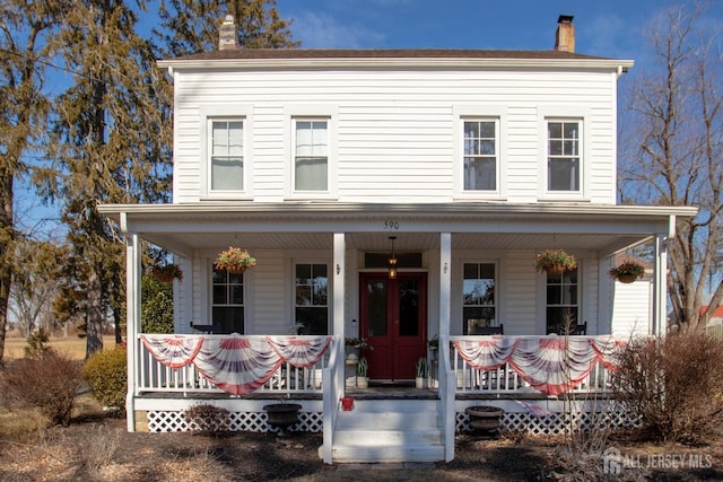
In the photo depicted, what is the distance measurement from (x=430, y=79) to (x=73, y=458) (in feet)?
28.0

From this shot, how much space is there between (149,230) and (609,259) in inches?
338

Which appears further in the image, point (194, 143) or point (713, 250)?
point (713, 250)

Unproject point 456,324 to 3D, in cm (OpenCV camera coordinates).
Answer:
(188, 164, 1105)

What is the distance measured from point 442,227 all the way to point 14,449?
6.74 m

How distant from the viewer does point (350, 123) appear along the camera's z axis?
10.8 meters

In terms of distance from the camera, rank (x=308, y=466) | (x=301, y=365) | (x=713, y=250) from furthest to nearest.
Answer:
(x=713, y=250) → (x=301, y=365) → (x=308, y=466)

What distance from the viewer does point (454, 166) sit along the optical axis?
1062 cm

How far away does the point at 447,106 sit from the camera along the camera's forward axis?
10789 millimetres

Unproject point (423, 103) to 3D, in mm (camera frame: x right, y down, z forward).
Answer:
(1182, -2645, 10789)

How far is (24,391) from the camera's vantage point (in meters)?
8.68

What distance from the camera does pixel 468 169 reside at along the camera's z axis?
1071 cm

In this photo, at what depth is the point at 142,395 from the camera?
8.88 m

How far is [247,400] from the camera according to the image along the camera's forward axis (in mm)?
8805

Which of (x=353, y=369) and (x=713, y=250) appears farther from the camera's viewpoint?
(x=713, y=250)

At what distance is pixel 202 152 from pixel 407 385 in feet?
19.2

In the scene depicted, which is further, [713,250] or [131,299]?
[713,250]

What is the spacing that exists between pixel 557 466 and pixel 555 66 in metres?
7.46

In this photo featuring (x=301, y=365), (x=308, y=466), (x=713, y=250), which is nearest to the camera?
(x=308, y=466)

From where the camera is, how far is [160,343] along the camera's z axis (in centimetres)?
887

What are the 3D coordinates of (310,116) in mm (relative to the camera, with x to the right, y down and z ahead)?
(-991, -2395, 10836)

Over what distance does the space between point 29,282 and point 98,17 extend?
8.41 m

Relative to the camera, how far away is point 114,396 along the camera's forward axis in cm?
955
